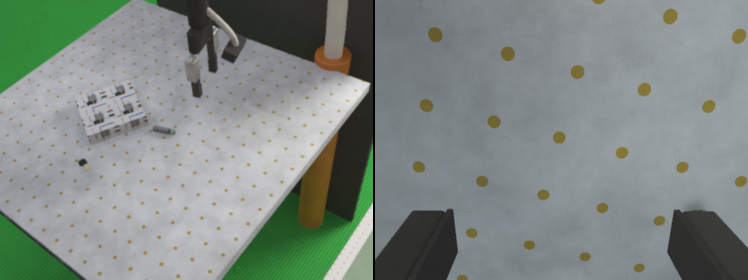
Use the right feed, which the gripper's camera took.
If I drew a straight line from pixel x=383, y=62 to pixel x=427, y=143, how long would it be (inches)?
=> About 2.1in
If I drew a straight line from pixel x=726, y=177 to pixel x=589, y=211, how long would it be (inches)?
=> About 3.7in
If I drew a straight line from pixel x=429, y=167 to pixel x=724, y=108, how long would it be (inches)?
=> About 7.5in
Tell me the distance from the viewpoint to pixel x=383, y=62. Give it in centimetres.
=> About 18.2cm
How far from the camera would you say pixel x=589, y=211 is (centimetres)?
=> About 21.9cm
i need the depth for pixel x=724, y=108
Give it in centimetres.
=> About 20.0cm
